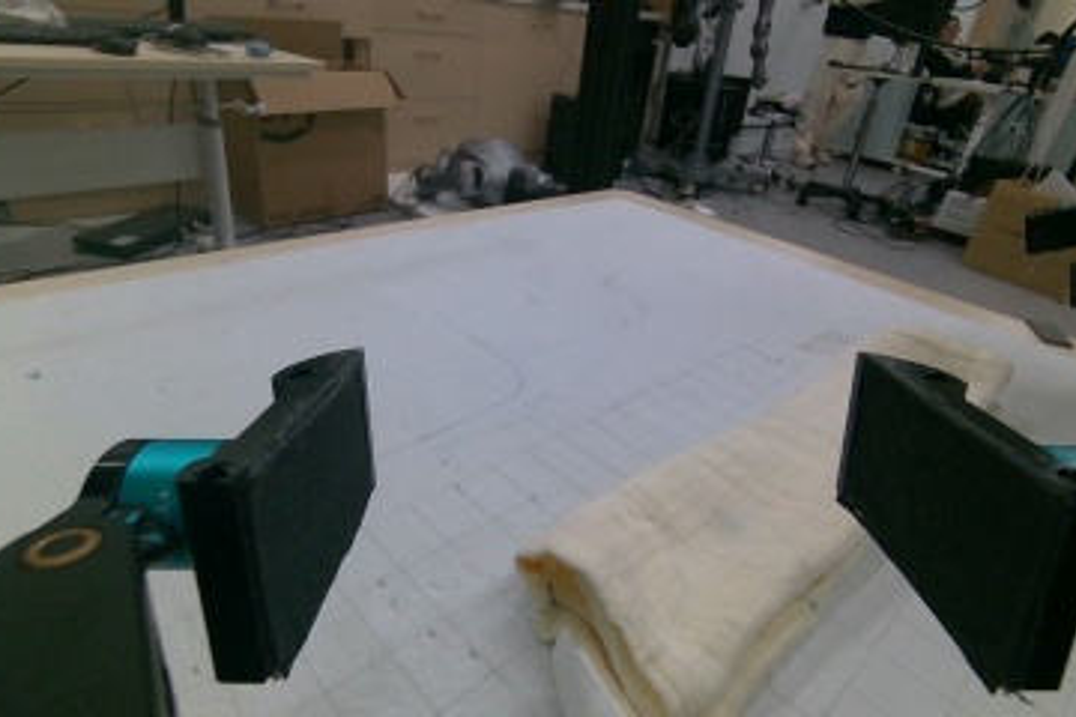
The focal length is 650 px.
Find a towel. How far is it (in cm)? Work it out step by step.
Location: (682, 575)
Edge pixels: (675, 459), (785, 651)
Span in the image = sqrt((785 - 675)**2 + (651 - 459)**2) = 221 px
Actual span ~ 7.5 cm
Depth = focal length * actual span / span in the image = 650 * 7.5 / 221 = 22.1 cm
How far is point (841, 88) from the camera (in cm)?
355.7
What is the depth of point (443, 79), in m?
2.925
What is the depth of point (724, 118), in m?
3.758
